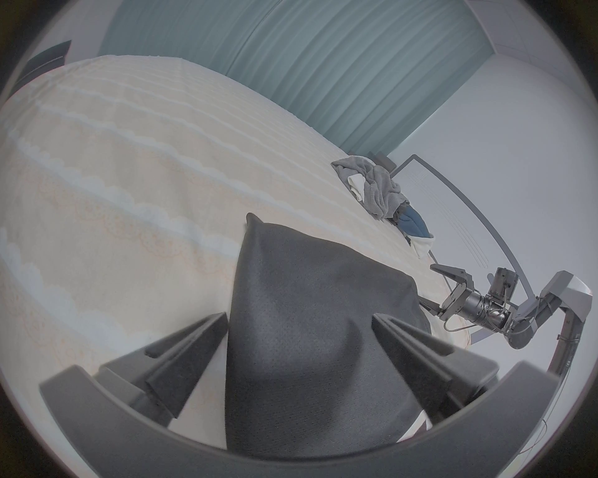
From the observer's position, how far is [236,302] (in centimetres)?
9.1

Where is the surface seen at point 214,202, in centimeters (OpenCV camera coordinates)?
(-7.1, -3.1, 12.7)

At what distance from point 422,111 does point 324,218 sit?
6.294ft

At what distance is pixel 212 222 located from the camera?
11.5 cm

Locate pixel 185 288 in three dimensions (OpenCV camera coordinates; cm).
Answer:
(-6.3, 2.7, 7.8)

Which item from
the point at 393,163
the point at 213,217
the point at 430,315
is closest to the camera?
the point at 213,217

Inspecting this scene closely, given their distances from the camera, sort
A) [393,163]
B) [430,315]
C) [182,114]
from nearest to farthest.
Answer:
[182,114], [430,315], [393,163]

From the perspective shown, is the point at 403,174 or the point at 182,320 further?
the point at 403,174

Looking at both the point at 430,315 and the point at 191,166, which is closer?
the point at 191,166

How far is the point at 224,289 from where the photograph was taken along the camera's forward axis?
92 millimetres

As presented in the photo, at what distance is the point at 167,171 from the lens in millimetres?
111

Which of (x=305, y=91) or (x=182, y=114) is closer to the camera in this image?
(x=182, y=114)

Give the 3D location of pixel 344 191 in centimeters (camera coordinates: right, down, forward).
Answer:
(12.0, -12.1, 39.1)

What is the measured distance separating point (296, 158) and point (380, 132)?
155.4 centimetres

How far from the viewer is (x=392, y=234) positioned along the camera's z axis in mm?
474

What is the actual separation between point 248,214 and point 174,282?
3.30 inches

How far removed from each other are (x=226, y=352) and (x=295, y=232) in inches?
4.30

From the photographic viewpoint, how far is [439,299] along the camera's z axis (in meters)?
0.468

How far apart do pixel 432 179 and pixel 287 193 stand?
1.385 m

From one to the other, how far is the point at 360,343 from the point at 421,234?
633 millimetres

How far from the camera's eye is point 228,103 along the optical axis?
314mm

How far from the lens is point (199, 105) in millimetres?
220

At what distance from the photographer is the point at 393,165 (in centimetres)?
136.7
